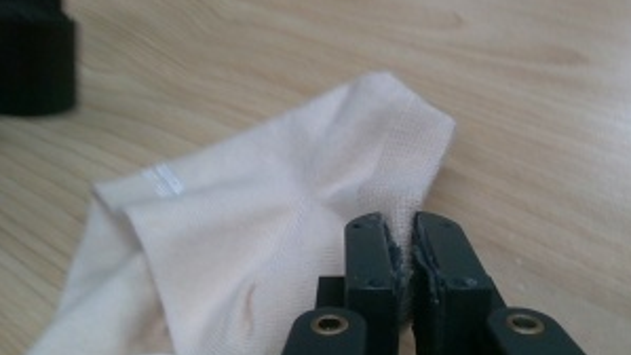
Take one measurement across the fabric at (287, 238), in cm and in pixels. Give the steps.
True span ~ 9.9 cm
Edges: (38, 340), (431, 181)
Span in the image = sqrt((431 - 38)**2 + (340 - 181)**2) = 424 px
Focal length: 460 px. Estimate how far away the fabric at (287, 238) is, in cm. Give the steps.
Depth = focal length * true span / span in the image = 460 * 9.9 / 424 = 10.7 cm
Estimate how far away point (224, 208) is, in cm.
12.5
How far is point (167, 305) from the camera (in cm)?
10.7
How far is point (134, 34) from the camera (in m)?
0.196
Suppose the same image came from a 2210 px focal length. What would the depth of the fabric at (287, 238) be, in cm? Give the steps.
Depth = focal length * true span / span in the image = 2210 * 9.9 / 424 = 51.6 cm
